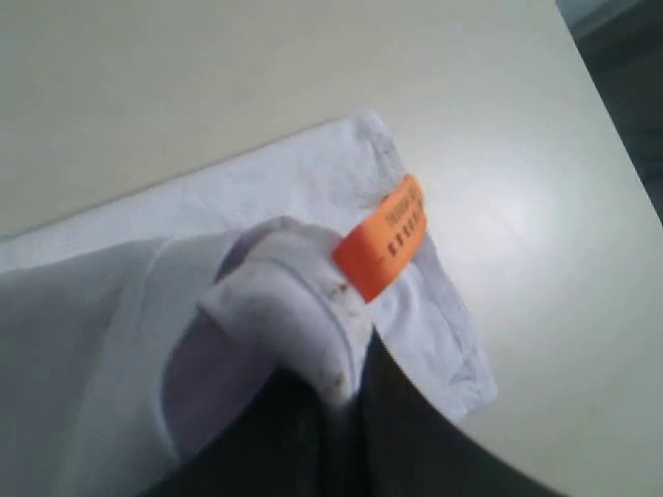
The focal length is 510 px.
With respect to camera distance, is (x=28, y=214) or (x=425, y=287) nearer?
(x=28, y=214)

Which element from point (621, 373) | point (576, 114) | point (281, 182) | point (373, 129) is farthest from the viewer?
point (576, 114)

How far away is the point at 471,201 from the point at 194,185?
0.268 metres

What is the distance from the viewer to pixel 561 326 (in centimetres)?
49.8

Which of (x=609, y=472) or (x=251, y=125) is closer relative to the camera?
(x=251, y=125)

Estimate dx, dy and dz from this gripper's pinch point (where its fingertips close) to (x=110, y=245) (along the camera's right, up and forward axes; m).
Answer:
(-0.127, 0.020, 0.173)

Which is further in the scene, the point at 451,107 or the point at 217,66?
the point at 451,107

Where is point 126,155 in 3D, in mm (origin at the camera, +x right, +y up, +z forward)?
(-126, 43, 318)

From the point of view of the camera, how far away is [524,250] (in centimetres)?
50.4

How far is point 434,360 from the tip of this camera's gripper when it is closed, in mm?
288

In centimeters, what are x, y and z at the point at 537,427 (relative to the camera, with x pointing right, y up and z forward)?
(17.6, -17.1, 43.7)

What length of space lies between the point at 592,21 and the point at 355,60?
767 millimetres

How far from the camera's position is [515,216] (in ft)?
1.681

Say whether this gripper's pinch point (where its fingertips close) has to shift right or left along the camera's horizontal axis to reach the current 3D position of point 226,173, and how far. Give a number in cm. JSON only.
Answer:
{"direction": "left", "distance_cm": 7.2}

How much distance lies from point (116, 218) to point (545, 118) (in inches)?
19.69

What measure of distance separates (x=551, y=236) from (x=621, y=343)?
13.9 cm

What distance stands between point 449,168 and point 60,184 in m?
0.326

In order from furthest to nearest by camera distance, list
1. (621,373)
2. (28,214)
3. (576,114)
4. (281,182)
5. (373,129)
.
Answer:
(576,114) → (621,373) → (373,129) → (281,182) → (28,214)

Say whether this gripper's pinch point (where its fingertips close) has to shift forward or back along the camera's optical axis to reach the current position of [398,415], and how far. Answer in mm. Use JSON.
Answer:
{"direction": "back", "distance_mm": 42}

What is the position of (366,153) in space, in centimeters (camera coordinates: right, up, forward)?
(3.1, 6.0, 42.9)

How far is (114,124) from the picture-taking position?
32.0 cm

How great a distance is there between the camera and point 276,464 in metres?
0.065

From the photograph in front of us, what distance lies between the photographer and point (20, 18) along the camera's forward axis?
1.016 ft

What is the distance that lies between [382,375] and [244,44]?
35.7 cm

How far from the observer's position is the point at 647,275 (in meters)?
0.623

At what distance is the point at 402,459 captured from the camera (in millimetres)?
66

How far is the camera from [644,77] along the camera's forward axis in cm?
97.7
